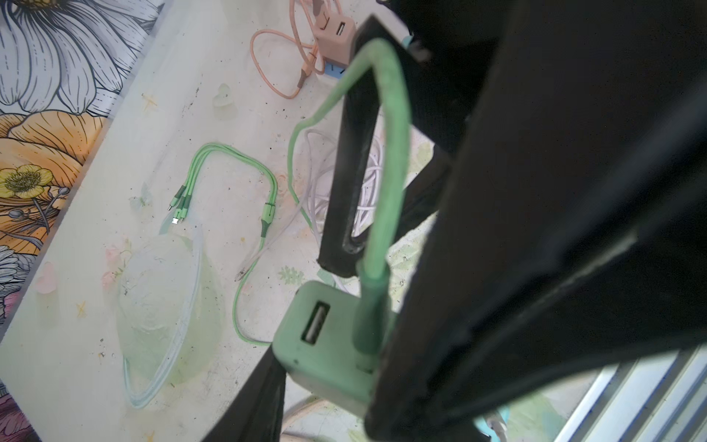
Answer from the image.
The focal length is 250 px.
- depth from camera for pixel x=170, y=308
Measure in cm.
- Approximately 35.5 cm.
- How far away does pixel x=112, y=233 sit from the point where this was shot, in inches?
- Maybe 15.4 in.
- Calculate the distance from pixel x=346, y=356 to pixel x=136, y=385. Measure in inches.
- Close to 18.2 in.
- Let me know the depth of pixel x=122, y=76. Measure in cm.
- Approximately 42.8 cm.
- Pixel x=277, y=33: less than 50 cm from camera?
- yes
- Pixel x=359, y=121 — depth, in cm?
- Close to 7.8 cm.
